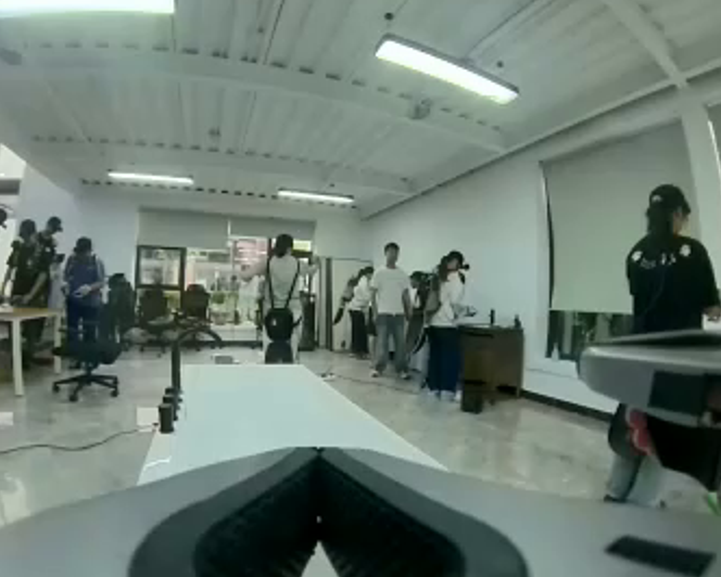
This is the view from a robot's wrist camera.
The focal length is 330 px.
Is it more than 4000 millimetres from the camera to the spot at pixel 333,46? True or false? false
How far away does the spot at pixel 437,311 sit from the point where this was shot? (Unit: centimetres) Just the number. 337.5
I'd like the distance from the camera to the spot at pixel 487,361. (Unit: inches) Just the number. 133.3
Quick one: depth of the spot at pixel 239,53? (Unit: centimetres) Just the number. 219.0
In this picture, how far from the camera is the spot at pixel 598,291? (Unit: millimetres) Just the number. 3016
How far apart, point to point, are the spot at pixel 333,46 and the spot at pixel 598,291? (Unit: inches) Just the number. 130.3
